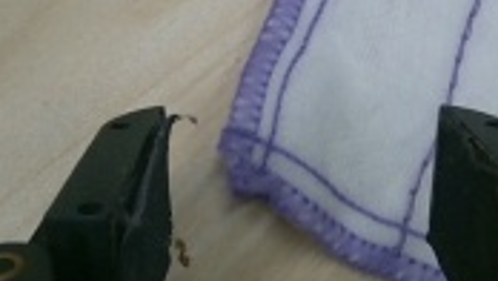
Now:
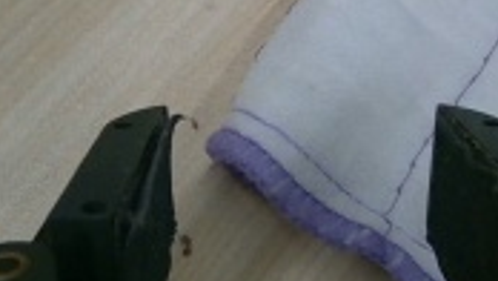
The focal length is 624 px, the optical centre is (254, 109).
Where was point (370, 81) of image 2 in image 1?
out of view
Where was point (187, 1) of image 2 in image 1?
[323, 107]
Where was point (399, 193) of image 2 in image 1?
out of view
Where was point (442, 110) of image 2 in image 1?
on the gripper
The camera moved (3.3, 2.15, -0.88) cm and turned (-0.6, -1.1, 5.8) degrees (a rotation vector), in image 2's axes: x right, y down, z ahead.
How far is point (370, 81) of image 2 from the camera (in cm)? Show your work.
In image 1: out of view, so can't triangulate
Depth ≈ 14.3 cm
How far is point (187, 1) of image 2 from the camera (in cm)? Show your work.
In image 1: (323, 107)
Lens distortion: small
With the camera's turn undone = (323, 107) rotated by (0.6, 1.1, -5.8) degrees = (334, 93)
Parallax in x = 334 - 187 = 147 px
Pixels from centre = 334 - 254 = 80 px
Depth = (focal length * move right - pixels from centre * move ahead) / parallax = (624 * 3.3 - 80 * (-0.88)) / 147 = (2059.2 - (-70.4)) / 147 = 2129.6 / 147 = 14.5 cm
